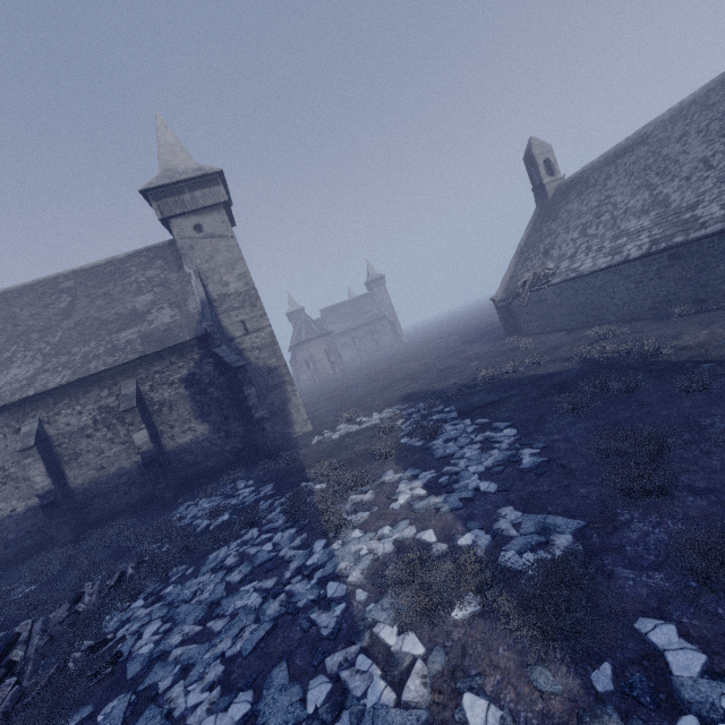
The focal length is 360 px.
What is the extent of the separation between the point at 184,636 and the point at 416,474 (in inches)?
230

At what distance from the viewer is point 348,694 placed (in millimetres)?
4270

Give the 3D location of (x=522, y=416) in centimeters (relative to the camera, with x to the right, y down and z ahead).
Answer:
(479, 161, 1083)

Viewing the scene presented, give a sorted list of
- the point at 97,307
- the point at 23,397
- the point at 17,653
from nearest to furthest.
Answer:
1. the point at 17,653
2. the point at 23,397
3. the point at 97,307

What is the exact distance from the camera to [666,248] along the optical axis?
14867 mm

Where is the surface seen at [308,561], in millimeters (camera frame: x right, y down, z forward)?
(-1095, 4045, 7375)

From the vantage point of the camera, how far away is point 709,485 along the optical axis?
17.6 feet

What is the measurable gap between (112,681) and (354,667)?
4.73 m

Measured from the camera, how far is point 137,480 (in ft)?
56.6

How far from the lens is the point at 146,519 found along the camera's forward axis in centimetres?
1573

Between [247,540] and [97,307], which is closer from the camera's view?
[247,540]

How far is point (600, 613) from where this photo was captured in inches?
151

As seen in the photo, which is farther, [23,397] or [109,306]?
[109,306]

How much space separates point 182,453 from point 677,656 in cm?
1855

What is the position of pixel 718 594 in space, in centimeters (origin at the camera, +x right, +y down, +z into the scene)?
(377, 245, 384)

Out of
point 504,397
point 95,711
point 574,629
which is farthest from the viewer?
point 504,397

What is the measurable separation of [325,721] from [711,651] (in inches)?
155

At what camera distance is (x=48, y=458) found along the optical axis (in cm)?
1611

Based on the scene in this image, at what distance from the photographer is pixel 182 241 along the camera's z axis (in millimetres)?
19984

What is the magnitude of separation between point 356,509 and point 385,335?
71.5 metres

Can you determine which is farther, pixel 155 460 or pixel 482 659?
pixel 155 460

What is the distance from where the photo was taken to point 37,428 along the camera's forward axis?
53.0ft

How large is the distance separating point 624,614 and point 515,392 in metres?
10.00
